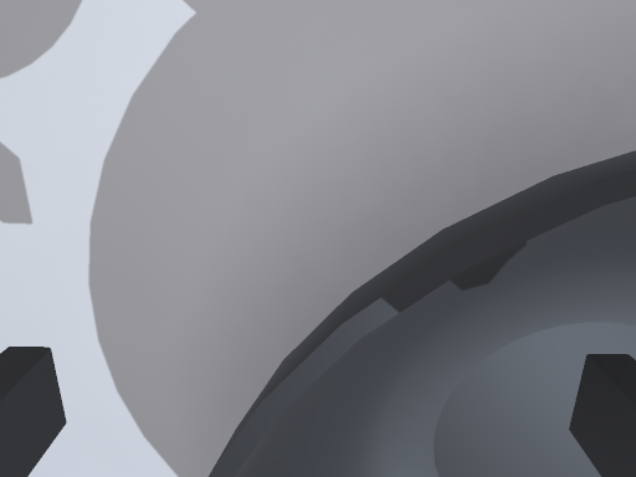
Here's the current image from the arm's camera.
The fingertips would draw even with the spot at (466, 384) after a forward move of 33 millimetres.
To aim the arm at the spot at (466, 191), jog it 33 millimetres to the right and 25 millimetres up.
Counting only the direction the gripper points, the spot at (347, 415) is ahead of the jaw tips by 25 millimetres.
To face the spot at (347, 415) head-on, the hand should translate 7 millimetres to the right and 26 millimetres down.
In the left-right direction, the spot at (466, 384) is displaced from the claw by 37 millimetres to the right.
